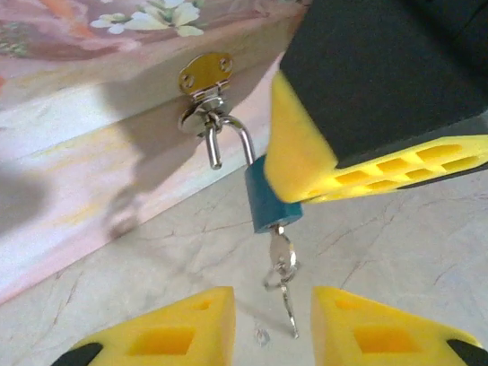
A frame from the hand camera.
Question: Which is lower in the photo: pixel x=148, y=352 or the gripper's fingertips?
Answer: pixel x=148, y=352

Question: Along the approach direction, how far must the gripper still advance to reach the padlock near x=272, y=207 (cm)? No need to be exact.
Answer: 4 cm

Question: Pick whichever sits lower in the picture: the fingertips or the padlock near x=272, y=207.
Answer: the fingertips

